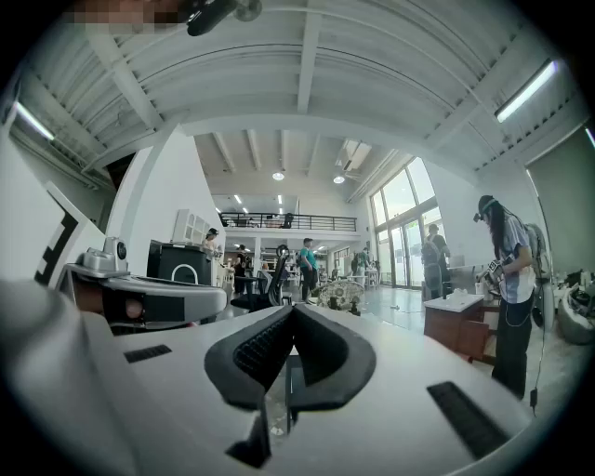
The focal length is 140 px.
| depth at pixel (351,154) | 460 cm |
| pixel (175,188) depth from viewpoint | 212 cm |
| farther object (pixel (348,304) | pixel (284,218)) | pixel (284,218) |
| pixel (337,112) distance from viewpoint | 123 cm |
